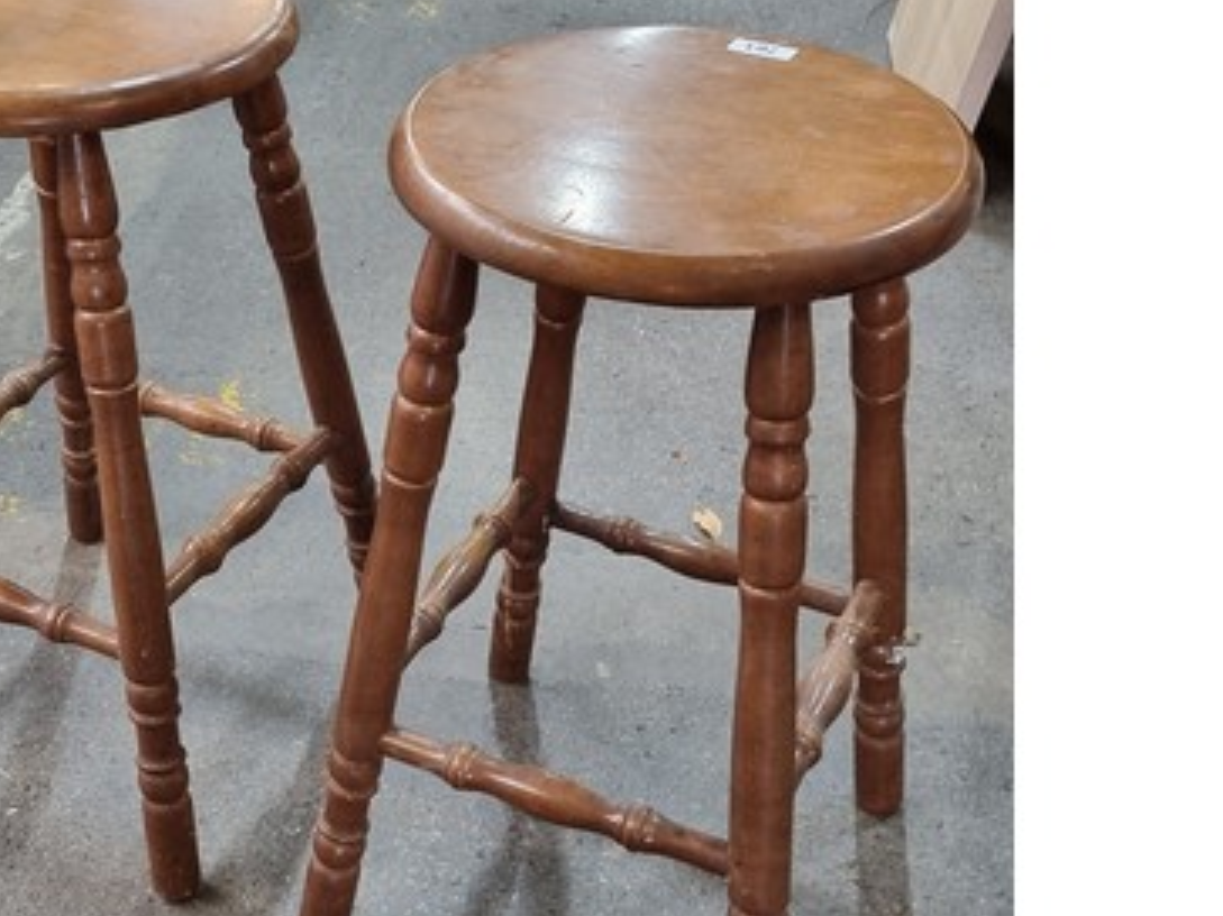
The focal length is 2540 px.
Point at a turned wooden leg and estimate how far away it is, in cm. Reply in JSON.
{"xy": [766, 725], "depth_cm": 152.2}
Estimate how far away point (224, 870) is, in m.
1.84
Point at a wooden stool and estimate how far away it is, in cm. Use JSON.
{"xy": [655, 230], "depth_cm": 139.6}
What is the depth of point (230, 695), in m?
2.00
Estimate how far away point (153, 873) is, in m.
1.80
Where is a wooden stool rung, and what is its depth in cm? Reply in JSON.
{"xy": [557, 799], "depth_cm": 161.9}
